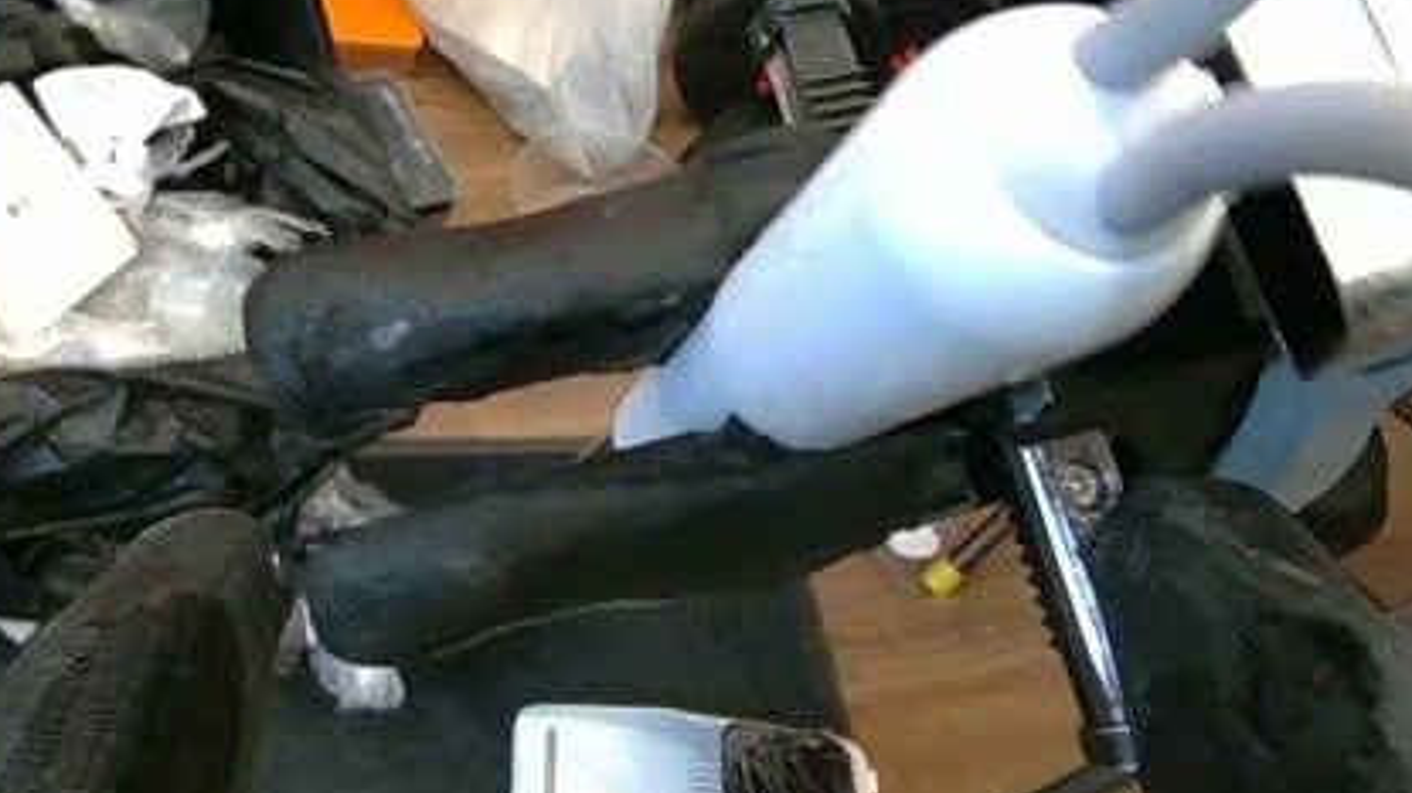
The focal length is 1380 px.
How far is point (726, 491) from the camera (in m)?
0.145
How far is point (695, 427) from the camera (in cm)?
14.9
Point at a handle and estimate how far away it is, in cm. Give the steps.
Pixel: (389, 325)
Edges: (531, 217), (571, 369)
Size in pixels = sqrt((571 - 531)**2 + (369 - 217)**2) = 157 px
Real size ~ 1.6 cm
Depth = focal length * real size / size in pixels = 1380 * 1.6 / 157 = 14.1 cm
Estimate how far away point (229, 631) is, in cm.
8.7
